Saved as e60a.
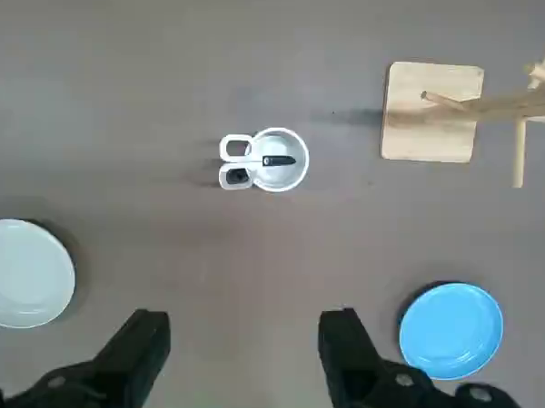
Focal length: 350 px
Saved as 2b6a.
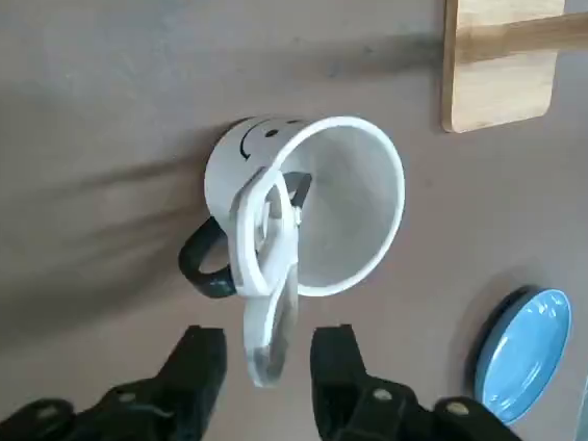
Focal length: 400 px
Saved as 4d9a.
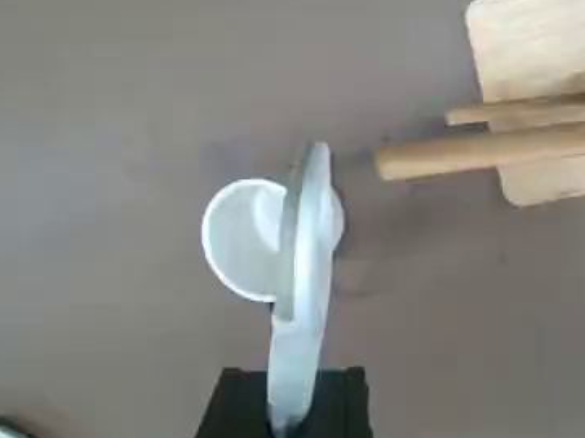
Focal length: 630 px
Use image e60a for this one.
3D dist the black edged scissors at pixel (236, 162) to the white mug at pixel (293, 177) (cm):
10
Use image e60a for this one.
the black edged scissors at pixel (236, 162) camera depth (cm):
51
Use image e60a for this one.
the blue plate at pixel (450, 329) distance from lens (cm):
67
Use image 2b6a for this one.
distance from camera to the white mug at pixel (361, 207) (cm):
25
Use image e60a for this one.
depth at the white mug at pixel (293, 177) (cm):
55
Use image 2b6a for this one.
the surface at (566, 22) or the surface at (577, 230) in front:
surface at (566, 22)
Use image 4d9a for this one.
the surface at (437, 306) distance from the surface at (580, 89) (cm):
21
